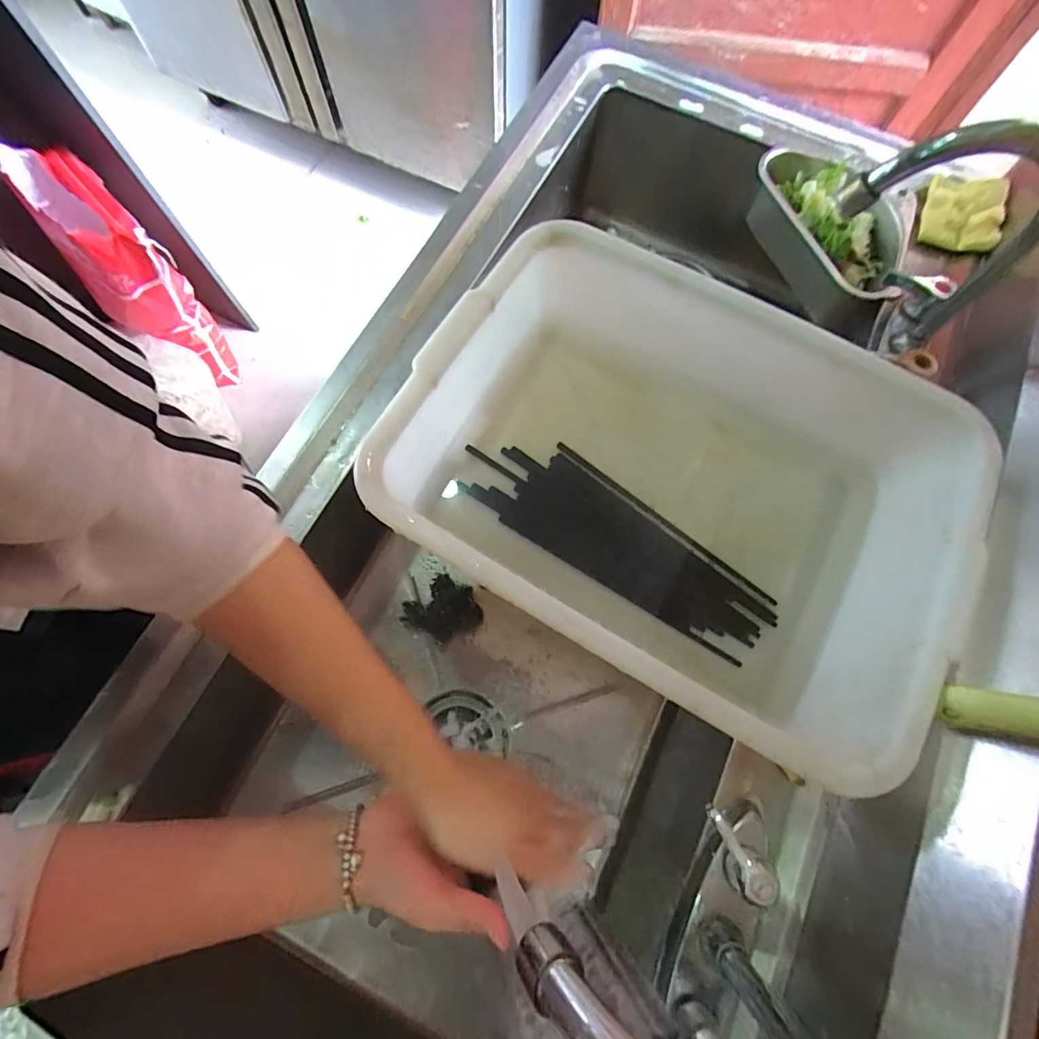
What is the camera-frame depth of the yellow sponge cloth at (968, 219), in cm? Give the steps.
Opposite edges: (919, 213), (1006, 213)
Real size across the view ≈ 9.9 cm
Size in the image = 1006 - 919 = 87 px
Focal length ≈ 470 px
Distance = focal length · real size / size in the image = 470 · 9.9 / 87 = 53.5 cm
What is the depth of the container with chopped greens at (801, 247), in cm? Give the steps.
Opposite edges: (771, 148), (877, 311)
Real size across the view ≈ 24.4 cm
Size in the image = √((877 - 771)² + (311 - 148)²) = 194 px
Distance = focal length · real size / size in the image = 470 · 24.4 / 194 = 59.1 cm
